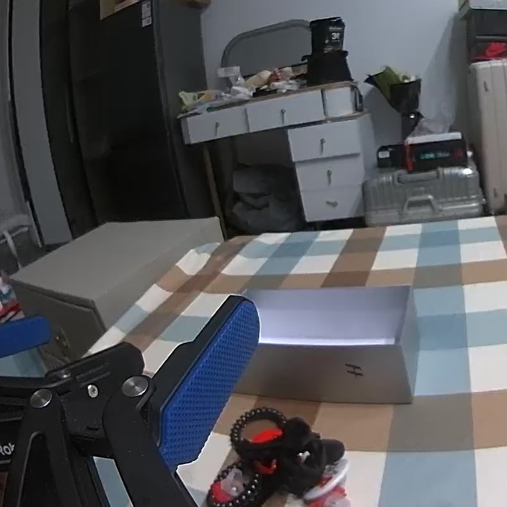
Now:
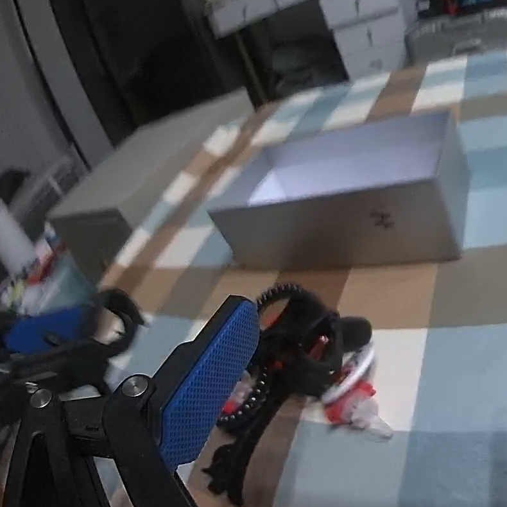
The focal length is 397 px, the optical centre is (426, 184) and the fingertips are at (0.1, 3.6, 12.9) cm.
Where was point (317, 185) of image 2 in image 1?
[294, 334]
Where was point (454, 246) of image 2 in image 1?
[408, 394]
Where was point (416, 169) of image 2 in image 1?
[380, 333]
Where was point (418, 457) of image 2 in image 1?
out of view
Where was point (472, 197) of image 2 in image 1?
[422, 355]
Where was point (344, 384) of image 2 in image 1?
[327, 486]
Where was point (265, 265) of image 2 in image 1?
[245, 390]
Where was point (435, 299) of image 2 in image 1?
[392, 432]
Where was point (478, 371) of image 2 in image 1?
[427, 484]
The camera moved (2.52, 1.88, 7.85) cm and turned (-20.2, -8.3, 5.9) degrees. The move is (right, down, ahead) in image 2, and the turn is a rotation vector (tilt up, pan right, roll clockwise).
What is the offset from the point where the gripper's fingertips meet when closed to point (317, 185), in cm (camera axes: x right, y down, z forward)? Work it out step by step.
Match in image 1: (294, 334)
Lens distortion: too large to triangulate
Estimated depth ≈ 35.7 cm
Right of the camera ≈ -10.0 cm
Down from the camera ≈ 0.0 cm
Offset = (right, down, depth) - fingertips = (-10.0, 0.0, 35.7) - (0.1, 3.6, 12.9) = (-10.1, -3.6, 22.8) cm
Is that point where the fingertips would close? no
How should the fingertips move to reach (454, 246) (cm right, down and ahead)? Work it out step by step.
Match in image 1: (408, 394)
Lens distortion: significant, but it mostly cancels in the depth
Corrected for the turn = (408, 394) rotated by (20.2, 8.3, -5.9) degrees = (478, 236)
Disparity in x = 478 - 454 = 24 px
Pixels from centre = 478 - 426 = 52 px
Depth = (focal length × move right - pixels from centre × move ahead) / disparity = (397 × 2.52 - 52 × 7.85) / 24 = (1000.44 - 408.2) / 24 = 592.24 / 24 = 24.7 cm
Right of the camera = (x - centre x) × depth / focal length = (454 - 426) × 24.7 / 397 = 1.7 cm
Down from the camera = (y - centre y) × depth / focal length = (246 - 184) × 24.7 / 397 = 3.9 cm
Offset = (right, down, depth) - fingertips = (1.7, 3.9, 24.7) - (0.1, 3.6, 12.9) = (1.6, 0.3, 11.8) cm
Is that point where the fingertips would close? no
